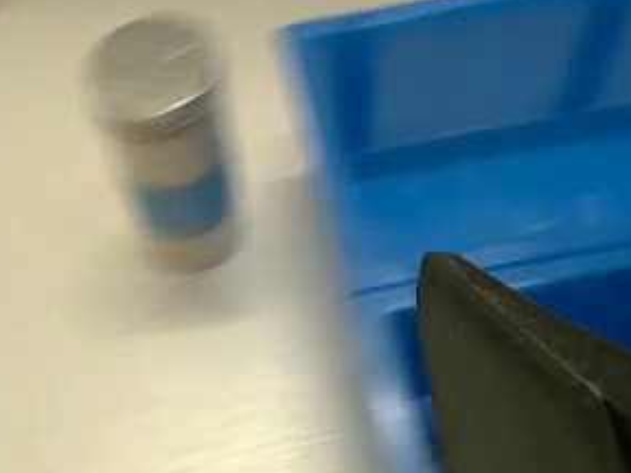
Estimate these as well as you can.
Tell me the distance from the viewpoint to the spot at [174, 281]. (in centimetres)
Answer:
48.6 cm
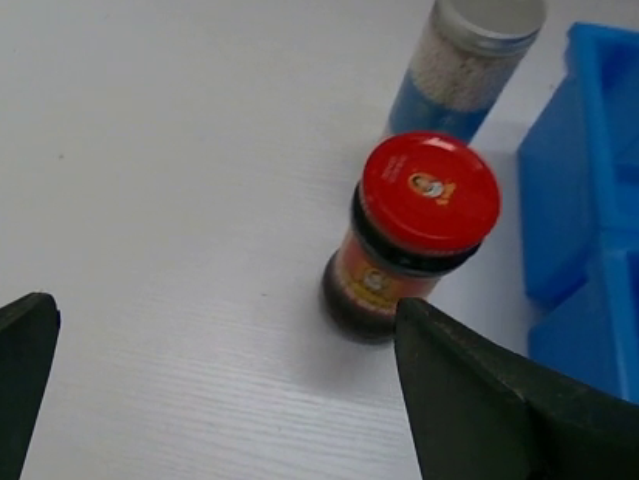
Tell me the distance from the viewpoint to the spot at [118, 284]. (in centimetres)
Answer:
38.4 cm
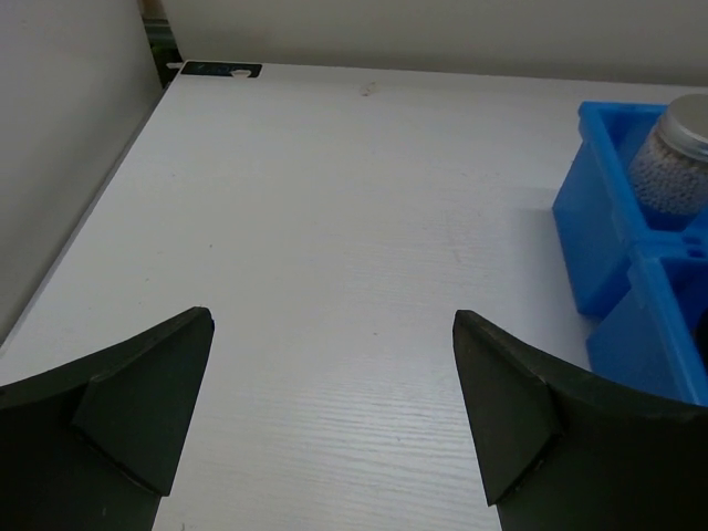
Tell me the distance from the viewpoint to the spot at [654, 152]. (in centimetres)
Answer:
29.4 cm
